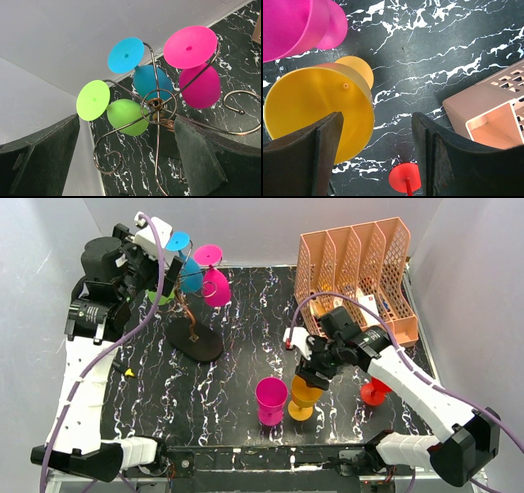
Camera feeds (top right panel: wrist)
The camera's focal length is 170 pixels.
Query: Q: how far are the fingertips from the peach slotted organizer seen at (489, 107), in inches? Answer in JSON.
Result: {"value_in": 6.4}
